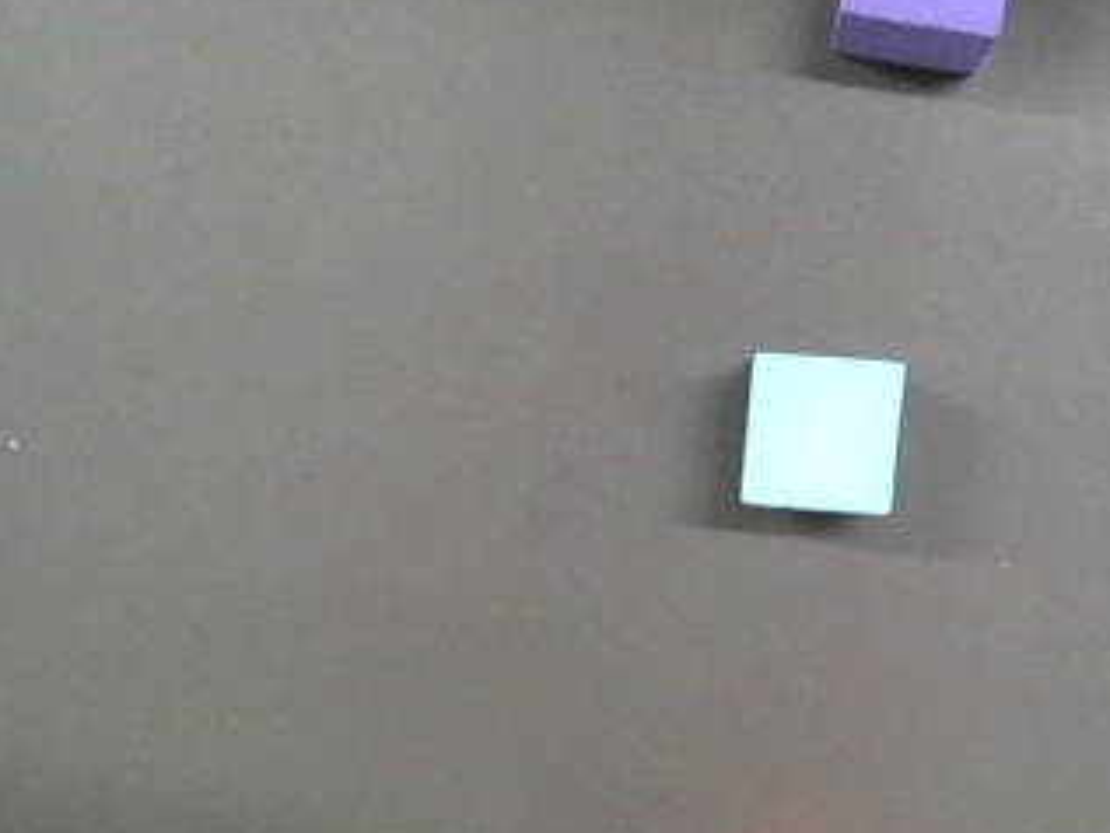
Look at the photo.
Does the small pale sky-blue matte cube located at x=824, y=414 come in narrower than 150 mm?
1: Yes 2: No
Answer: 1
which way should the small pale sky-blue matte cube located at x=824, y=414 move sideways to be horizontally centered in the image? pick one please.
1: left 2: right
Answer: 1
